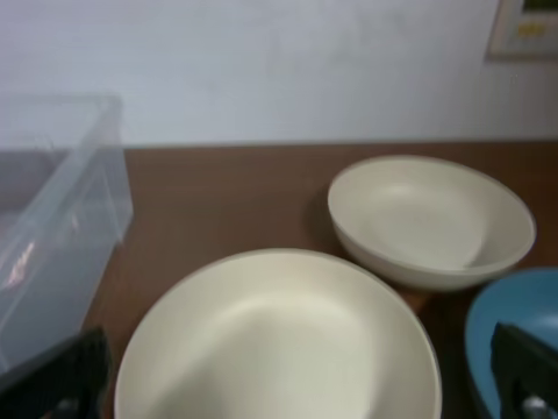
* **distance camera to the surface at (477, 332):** 0.26 m
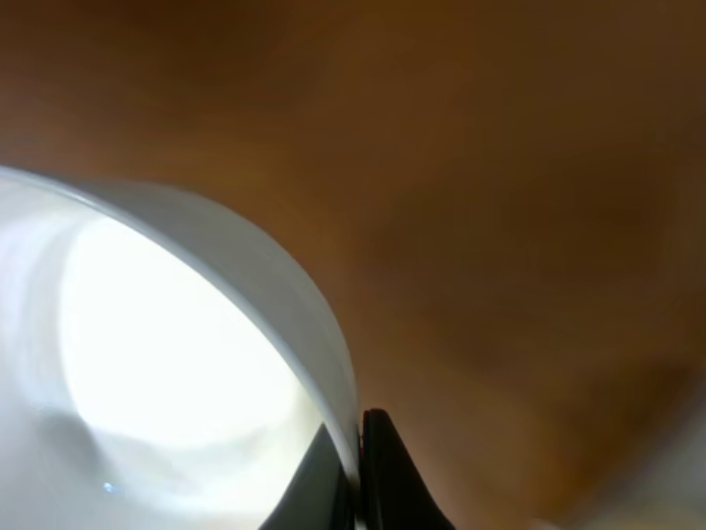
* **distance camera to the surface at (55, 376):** 0.14 m
